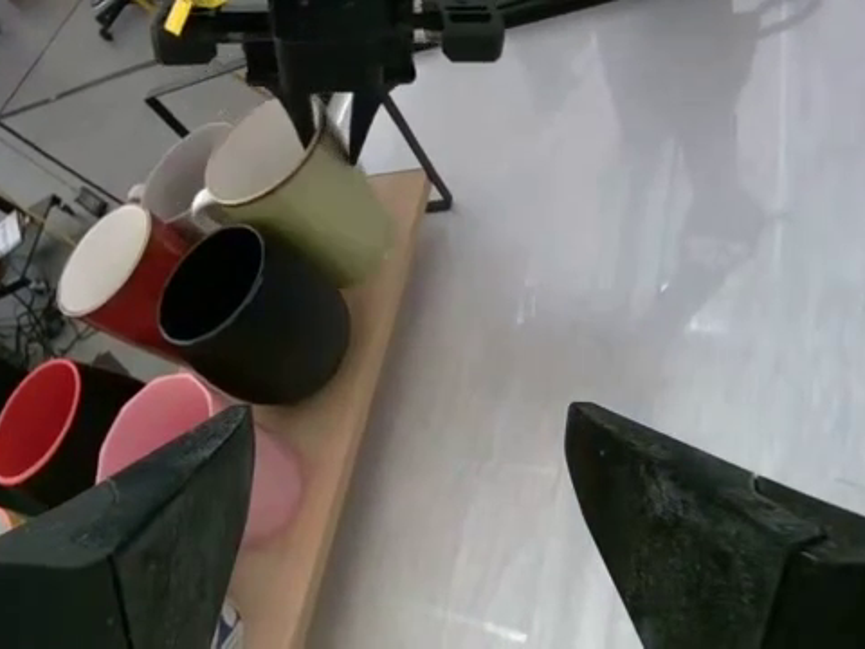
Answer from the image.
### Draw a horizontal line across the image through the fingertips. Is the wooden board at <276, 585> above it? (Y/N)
N

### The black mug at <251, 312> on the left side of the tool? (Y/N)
Y

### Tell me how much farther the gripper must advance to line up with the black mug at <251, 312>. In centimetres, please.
approx. 21.6 cm

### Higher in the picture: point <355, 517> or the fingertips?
the fingertips

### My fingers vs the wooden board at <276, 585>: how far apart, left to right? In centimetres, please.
left by 6.8 cm

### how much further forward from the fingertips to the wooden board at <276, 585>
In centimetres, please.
approx. 18.2 cm

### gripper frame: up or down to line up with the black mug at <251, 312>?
down

